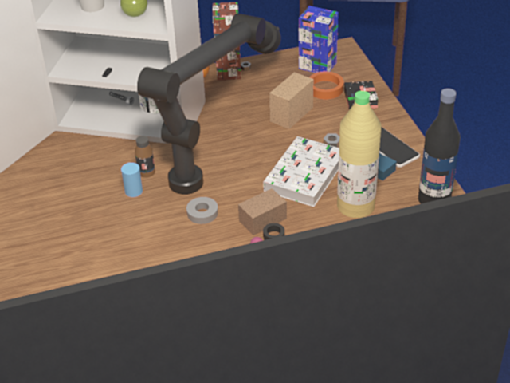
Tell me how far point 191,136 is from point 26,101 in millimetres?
459

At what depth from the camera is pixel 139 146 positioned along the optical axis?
84.83 inches

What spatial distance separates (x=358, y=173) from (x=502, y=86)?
6.421 feet

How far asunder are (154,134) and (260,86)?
1.155 ft

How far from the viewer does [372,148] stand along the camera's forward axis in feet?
6.42

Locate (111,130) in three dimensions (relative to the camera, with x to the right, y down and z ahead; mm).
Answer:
(-367, -156, 2329)

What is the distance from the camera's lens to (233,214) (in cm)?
210.1

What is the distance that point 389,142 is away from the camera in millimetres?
2271

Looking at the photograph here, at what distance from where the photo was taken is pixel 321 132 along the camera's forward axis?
2.32 m

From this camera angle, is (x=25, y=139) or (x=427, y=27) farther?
(x=427, y=27)

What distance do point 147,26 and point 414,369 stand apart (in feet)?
3.29

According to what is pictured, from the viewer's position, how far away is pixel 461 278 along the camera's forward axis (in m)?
1.91

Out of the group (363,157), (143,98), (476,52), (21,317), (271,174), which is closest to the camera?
(21,317)

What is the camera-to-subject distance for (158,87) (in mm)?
1882

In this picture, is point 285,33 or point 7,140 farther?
point 285,33

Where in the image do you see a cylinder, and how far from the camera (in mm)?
(131, 179), 2120 mm

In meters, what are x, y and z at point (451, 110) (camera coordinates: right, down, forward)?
(0.419, -0.172, 1.937)

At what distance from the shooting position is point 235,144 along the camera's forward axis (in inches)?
90.47
